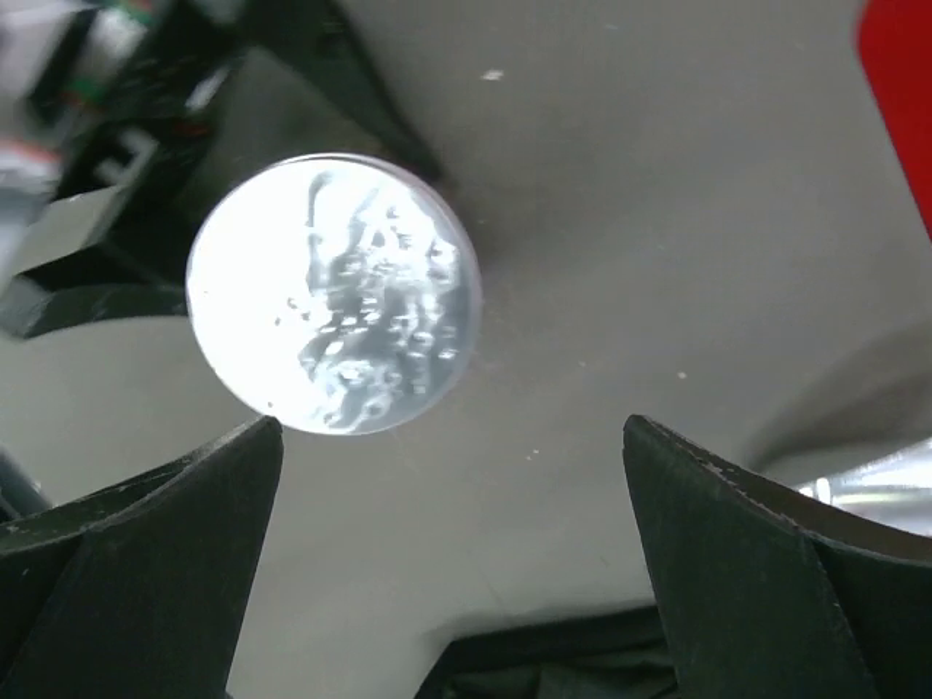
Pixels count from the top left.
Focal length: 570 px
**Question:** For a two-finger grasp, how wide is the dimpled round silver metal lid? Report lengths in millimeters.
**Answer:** 85 millimetres

